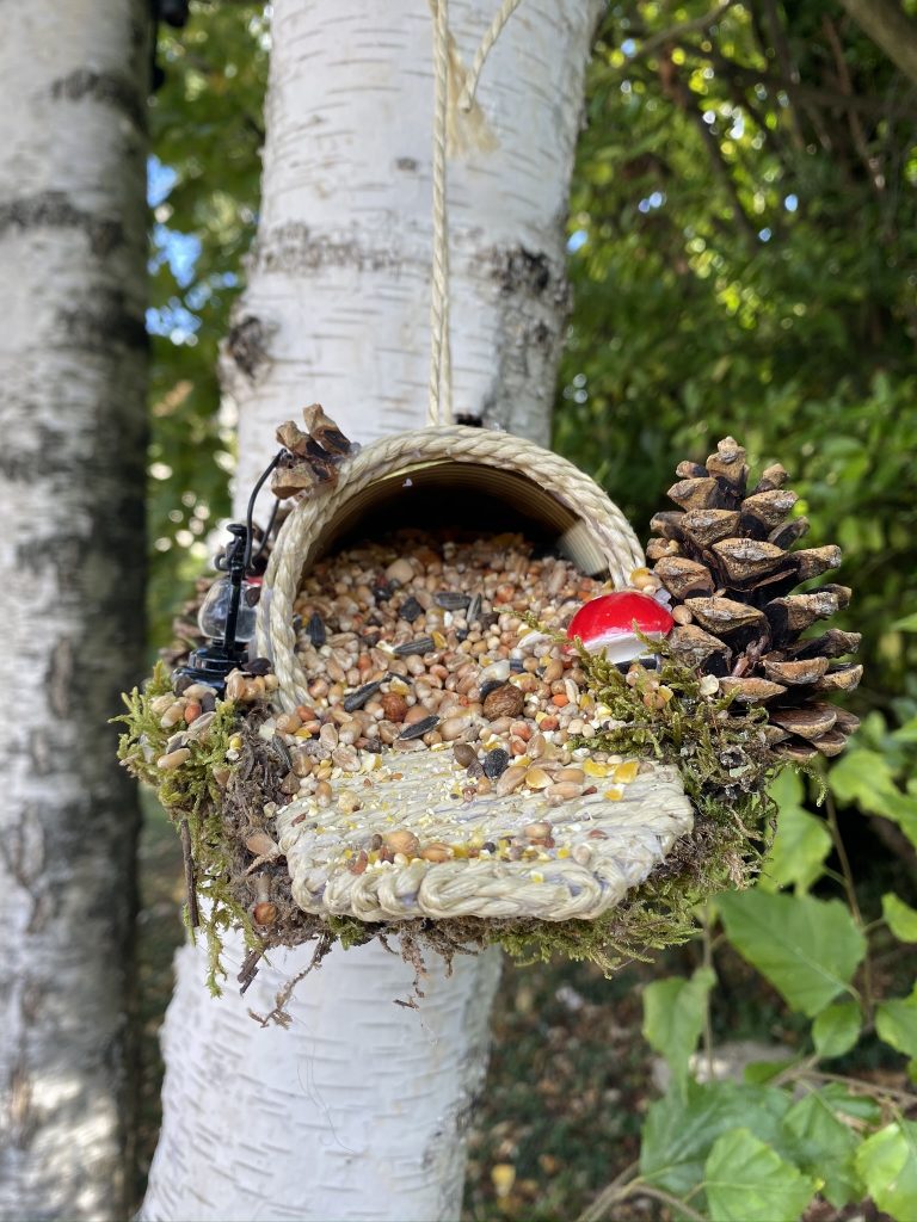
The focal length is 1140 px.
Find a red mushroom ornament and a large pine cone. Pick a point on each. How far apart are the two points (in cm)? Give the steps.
Red mushroom ornament: pixel (620, 624), depth ≈ 29.5 cm
Large pine cone: pixel (755, 602), depth ≈ 29.1 cm
Difference in the image plane ≈ 3.4 cm
Depth difference = 29.5 - 29.1 = 0.4 cm
Distance = √(difference in the image plane² + depth difference²) = √(3.4² + 0.4²) = 3.4 cm
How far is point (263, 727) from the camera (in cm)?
29.9
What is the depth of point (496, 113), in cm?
37.8
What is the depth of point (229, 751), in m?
0.286
